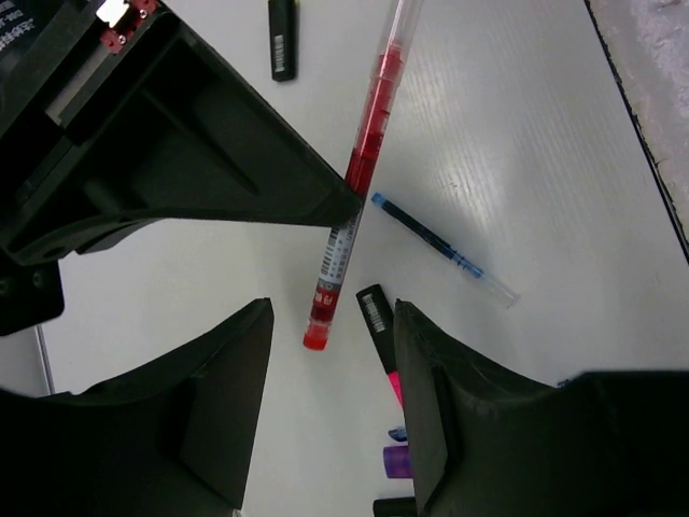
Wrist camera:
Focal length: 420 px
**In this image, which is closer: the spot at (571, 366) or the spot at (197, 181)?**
spot at (197, 181)

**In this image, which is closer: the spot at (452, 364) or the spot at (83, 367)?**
spot at (452, 364)

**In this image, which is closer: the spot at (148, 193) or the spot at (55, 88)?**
spot at (55, 88)

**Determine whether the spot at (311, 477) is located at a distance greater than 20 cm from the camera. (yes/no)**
Yes.

